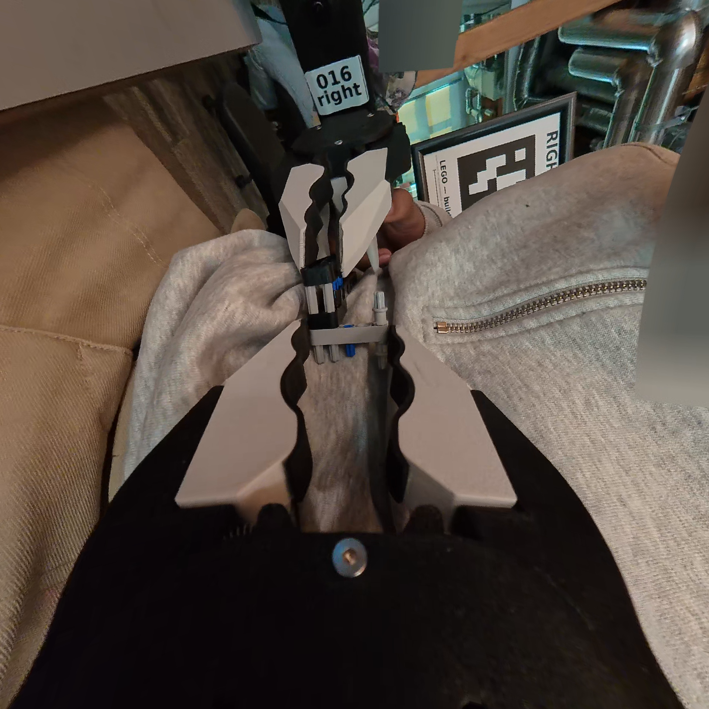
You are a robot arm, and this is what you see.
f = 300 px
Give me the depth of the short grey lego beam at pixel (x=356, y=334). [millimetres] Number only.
144

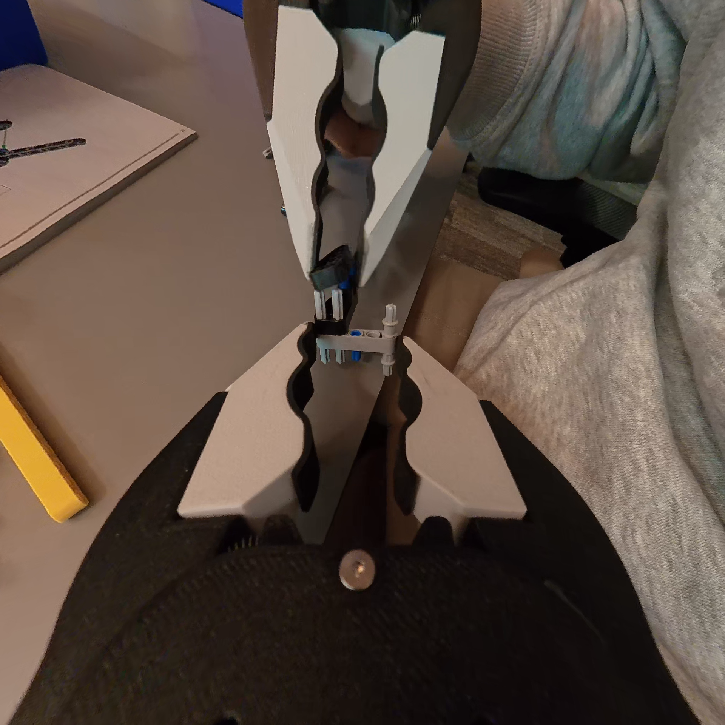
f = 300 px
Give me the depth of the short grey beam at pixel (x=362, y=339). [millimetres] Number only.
143

